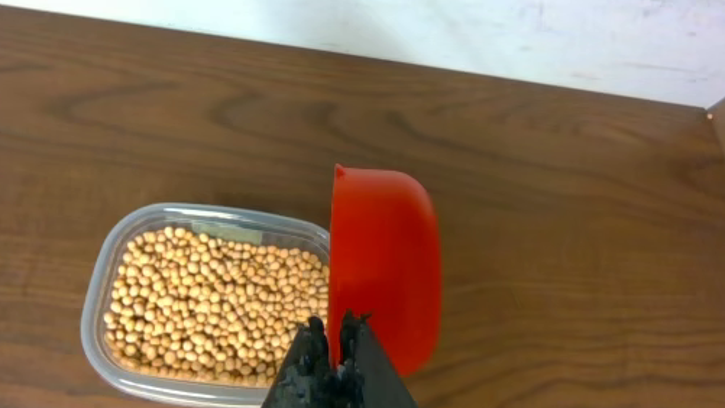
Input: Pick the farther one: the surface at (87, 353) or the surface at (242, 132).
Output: surface at (242, 132)
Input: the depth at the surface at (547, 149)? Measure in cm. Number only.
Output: 49.8
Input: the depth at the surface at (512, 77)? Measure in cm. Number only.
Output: 53.9
